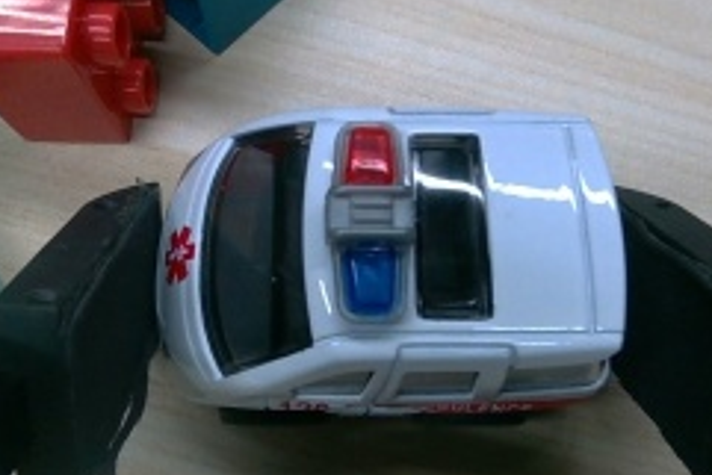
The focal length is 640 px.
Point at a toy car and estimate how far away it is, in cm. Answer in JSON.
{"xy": [391, 252], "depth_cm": 5.9}
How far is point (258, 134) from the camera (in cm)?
7.3
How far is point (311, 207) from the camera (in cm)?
6.4
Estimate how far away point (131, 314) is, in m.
0.074
